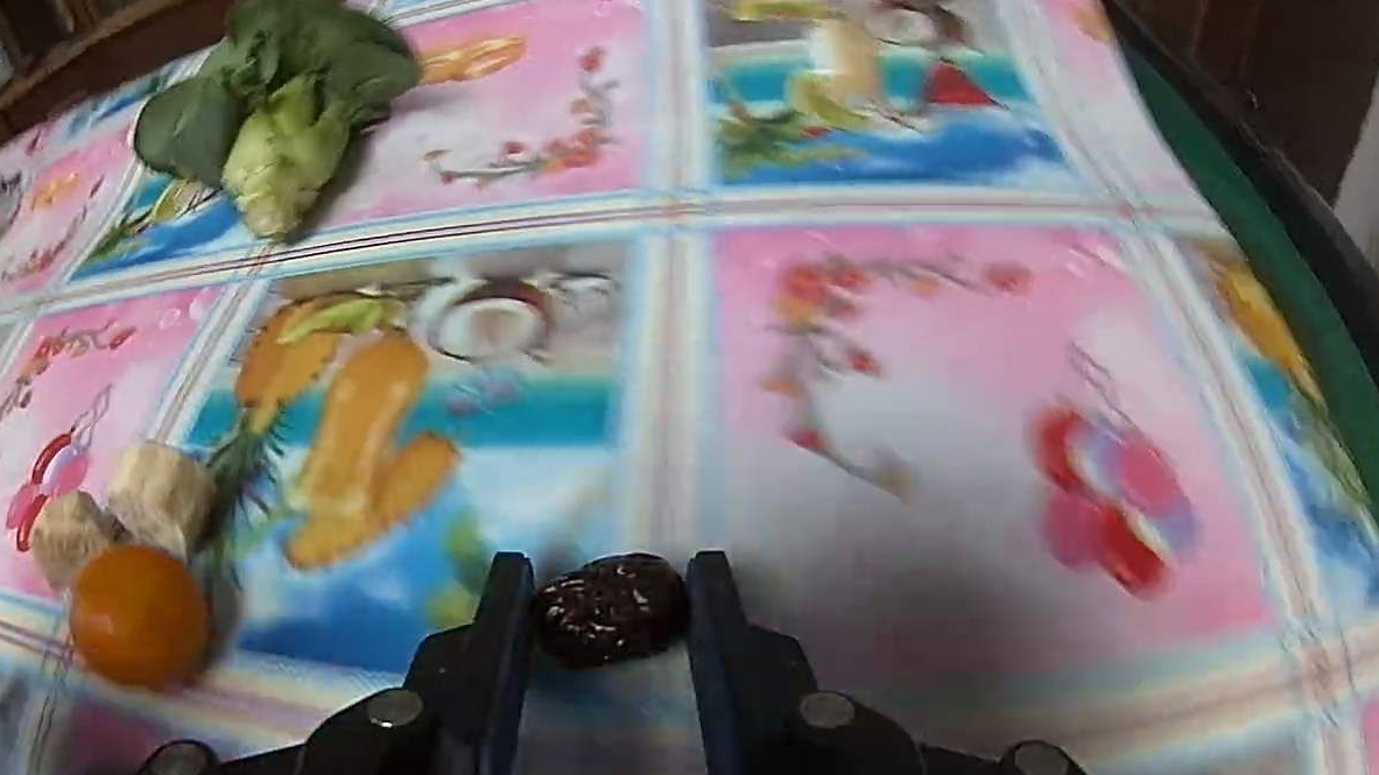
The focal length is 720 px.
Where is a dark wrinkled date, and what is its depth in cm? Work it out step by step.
Pixel: (621, 607)
Endpoints: (599, 559), (621, 660)
Apparent size = √((621 - 599)² + (660 - 559)²) = 103 px
Physical size ≈ 1.7 cm
Distance = focal length · physical size / apparent size = 720 · 1.7 / 103 = 11.9 cm
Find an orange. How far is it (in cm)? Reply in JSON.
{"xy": [135, 607], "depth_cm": 11.2}
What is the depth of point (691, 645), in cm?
10.4
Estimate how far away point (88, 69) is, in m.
0.964
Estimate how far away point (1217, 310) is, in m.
0.137
